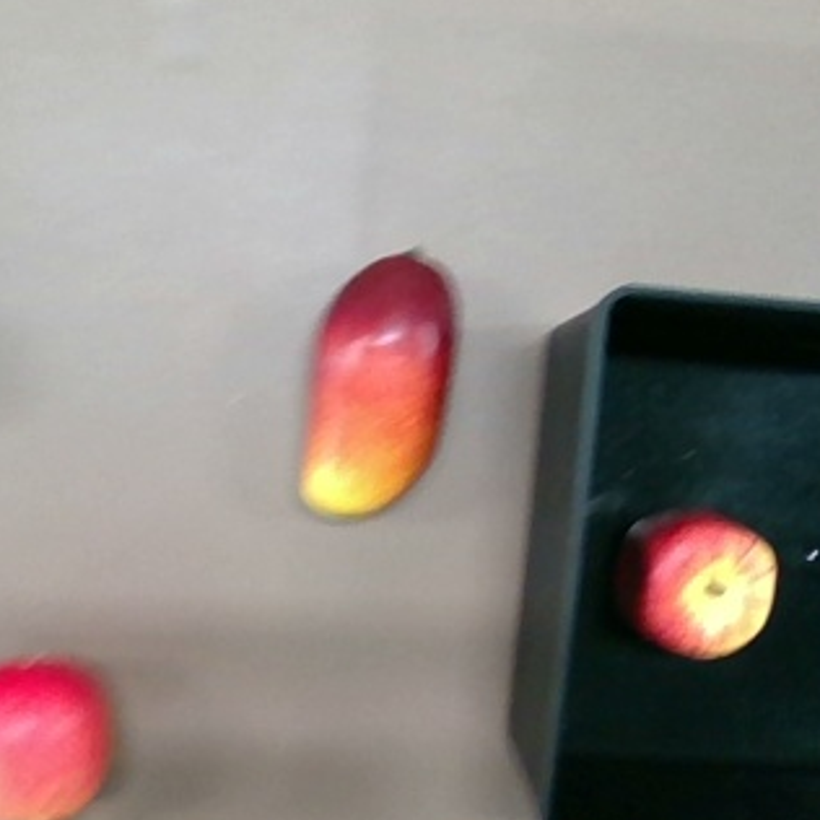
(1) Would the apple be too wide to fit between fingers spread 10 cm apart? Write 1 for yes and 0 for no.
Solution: 0
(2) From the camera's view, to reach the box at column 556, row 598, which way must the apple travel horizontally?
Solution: left
